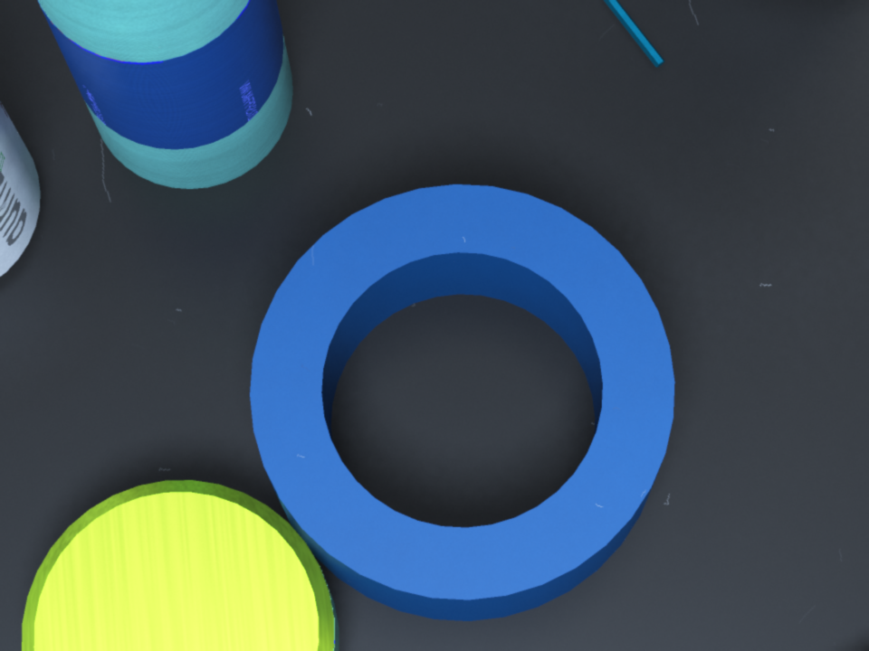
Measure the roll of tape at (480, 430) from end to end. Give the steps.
True size ≈ 12.1 cm
Endpoints: (368, 206), (563, 594)
Size in the image = √((563 − 368)² + (594 − 206)²) = 434 px
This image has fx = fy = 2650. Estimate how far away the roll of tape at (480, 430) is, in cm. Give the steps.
Distance = focal length × true size ÷ size in the image = 2650 × 12.1 ÷ 434 = 73.9 cm
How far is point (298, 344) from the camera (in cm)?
71.8
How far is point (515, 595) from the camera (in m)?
0.708
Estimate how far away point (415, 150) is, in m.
0.780
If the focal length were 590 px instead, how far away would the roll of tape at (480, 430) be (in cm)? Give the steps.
Distance = focal length × true size ÷ size in the image = 590 × 12.1 ÷ 434 = 16.4 cm
